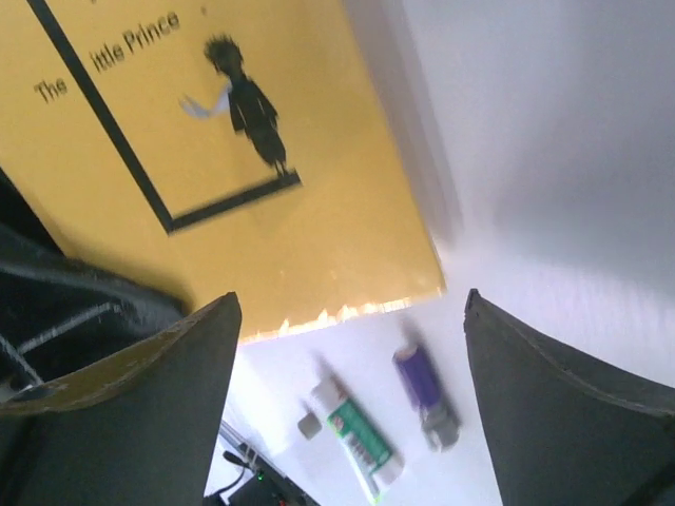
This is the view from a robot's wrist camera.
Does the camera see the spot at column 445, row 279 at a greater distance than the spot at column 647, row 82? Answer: yes
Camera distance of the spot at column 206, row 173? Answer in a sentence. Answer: The spot at column 206, row 173 sits about 162mm away.
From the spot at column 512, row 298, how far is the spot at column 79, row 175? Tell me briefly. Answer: Estimated: 166mm.
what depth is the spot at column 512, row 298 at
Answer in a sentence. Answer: Its depth is about 160mm.
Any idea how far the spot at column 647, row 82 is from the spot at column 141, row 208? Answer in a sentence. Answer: I get 163mm.
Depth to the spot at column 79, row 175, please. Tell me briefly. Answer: Roughly 174mm from the viewpoint.
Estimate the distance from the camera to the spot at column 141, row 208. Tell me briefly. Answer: 174mm.
